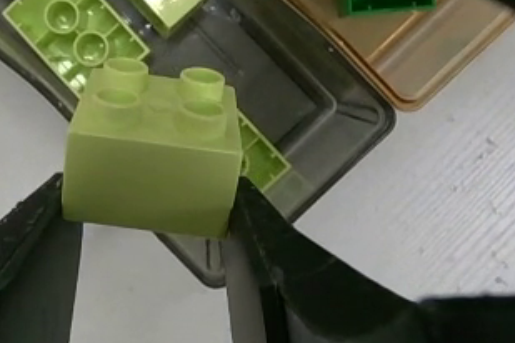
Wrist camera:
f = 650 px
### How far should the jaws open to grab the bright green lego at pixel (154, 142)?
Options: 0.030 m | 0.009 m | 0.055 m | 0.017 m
0.030 m

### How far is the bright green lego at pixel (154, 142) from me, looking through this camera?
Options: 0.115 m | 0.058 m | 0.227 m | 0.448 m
0.115 m

